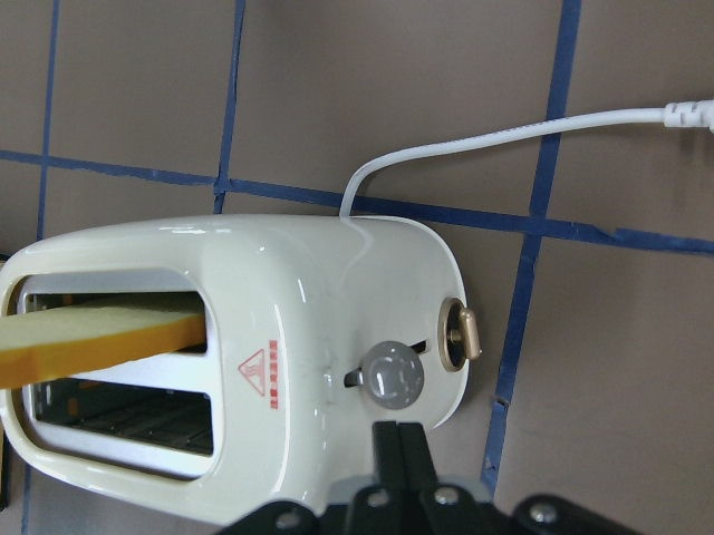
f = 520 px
Query: Given pixel (127, 42) and pixel (468, 21), return the one farther from the camera.
Result: pixel (127, 42)
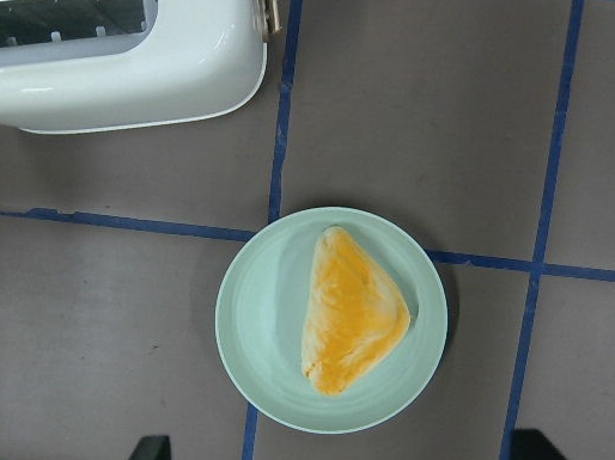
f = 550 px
Query: Given pixel (159, 451) and pixel (400, 302), return the one farther from the camera.
Result: pixel (400, 302)
